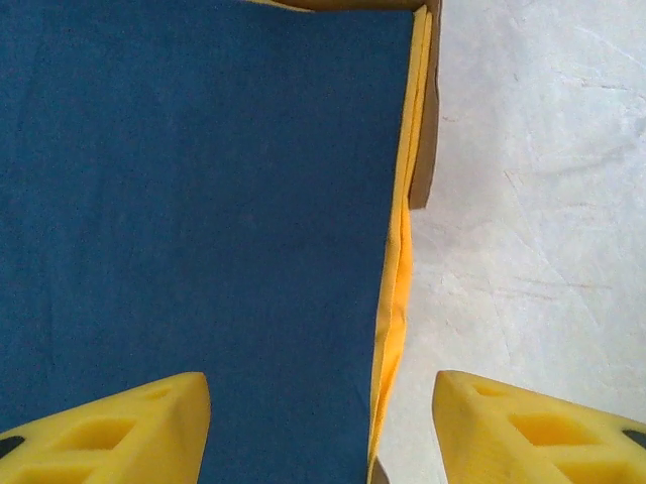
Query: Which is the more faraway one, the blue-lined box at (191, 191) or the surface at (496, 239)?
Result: Of the blue-lined box at (191, 191) and the surface at (496, 239), the camera is farther from the surface at (496, 239).
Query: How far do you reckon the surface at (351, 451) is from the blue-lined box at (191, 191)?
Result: Going straight from the surface at (351, 451) to the blue-lined box at (191, 191) covers 9.5 cm.
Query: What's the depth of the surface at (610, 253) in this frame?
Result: The depth of the surface at (610, 253) is 17.8 cm.
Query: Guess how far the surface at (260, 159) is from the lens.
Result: The surface at (260, 159) is at a depth of 12.1 cm.
